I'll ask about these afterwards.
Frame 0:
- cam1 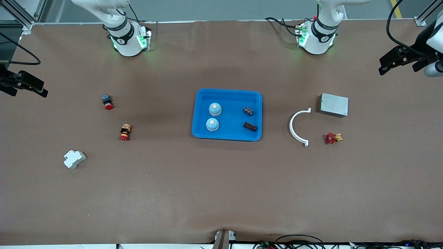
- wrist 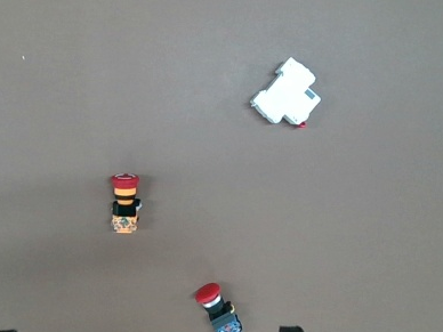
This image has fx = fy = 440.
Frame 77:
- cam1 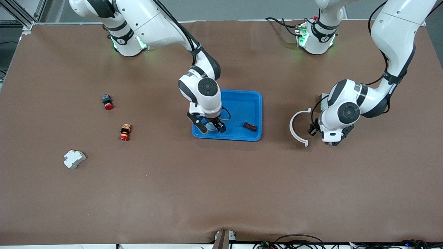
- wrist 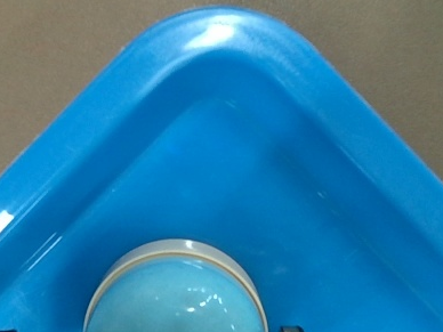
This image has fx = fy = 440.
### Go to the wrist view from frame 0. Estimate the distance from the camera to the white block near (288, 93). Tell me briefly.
Roughly 57.9 cm.

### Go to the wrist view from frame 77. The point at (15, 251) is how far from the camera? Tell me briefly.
Maybe 13.5 cm.

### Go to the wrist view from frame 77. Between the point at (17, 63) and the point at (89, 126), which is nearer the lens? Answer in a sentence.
The point at (89, 126) is nearer.

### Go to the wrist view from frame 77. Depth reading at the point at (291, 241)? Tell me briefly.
Roughly 16.0 cm.

